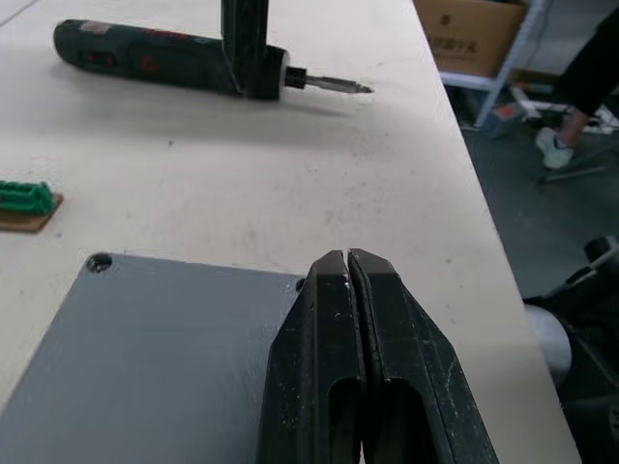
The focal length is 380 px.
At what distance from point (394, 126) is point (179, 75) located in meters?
0.166

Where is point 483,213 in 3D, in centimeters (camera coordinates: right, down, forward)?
(11.1, -1.2, 24.2)

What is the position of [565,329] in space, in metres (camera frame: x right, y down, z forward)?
(0.207, 0.079, 0.303)

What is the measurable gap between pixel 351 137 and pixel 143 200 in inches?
5.90

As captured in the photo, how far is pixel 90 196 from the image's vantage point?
211 mm

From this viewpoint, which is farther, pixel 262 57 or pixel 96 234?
pixel 262 57

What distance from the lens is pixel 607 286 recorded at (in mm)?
368

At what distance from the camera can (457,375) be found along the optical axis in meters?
0.060

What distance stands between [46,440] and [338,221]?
0.543 ft

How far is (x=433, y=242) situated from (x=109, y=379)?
0.178 meters

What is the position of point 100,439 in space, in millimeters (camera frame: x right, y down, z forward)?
(-51, 50, 90)

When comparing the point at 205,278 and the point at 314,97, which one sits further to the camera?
the point at 314,97

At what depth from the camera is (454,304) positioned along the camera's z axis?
19.5 cm

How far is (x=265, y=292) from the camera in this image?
12.0 centimetres

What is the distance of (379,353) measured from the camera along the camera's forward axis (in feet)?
0.199

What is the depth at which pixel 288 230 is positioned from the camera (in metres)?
0.213

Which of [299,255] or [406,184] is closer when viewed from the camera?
[299,255]

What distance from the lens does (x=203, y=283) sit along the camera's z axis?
12.0 cm

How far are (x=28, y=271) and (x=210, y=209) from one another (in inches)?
3.62

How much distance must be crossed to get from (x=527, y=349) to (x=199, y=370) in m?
0.159

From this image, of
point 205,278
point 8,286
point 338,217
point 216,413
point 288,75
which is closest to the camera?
point 216,413

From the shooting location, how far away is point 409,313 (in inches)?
2.68

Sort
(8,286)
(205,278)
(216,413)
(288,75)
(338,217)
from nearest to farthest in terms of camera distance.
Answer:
(216,413), (205,278), (8,286), (338,217), (288,75)
